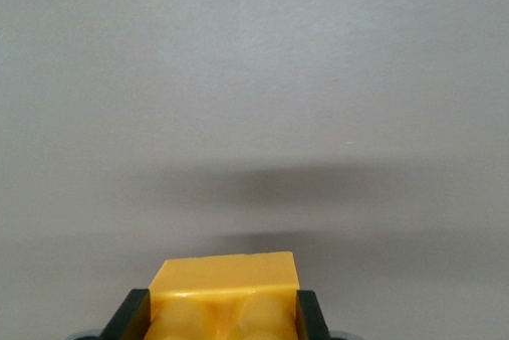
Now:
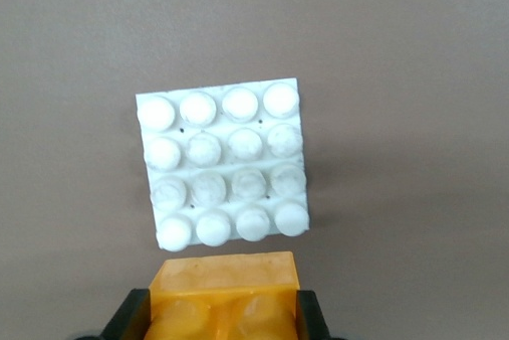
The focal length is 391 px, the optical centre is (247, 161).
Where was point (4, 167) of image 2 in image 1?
[447, 164]
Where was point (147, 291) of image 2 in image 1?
on the gripper
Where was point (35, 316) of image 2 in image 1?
[430, 334]
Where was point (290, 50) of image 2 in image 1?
out of view
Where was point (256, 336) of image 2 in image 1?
moved
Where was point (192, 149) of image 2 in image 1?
out of view
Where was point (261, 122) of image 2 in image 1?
out of view
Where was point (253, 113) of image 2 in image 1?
out of view
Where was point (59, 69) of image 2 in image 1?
out of view
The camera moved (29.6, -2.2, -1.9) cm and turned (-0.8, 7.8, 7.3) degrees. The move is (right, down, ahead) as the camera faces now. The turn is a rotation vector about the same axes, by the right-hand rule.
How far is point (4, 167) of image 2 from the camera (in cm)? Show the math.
In image 1: (447, 164)
Lens distortion: small
Corrected for the turn = (447, 164) rotated by (0.8, -7.8, -7.3) degrees = (383, 138)
Disparity in x = 383 - 4 = 379 px
Pixels from centre = 383 - 247 = 136 px
Depth = (focal length · move right - pixels from centre · move ahead) / disparity = (391 · 29.6 - 136 · (-1.9)) / 379 = (11573.6 - (-258.4)) / 379 = 11832 / 379 = 31.2 cm
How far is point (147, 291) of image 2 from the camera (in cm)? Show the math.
In image 1: it moves with the camera, so can't triangulate
Depth ≈ 15.5 cm
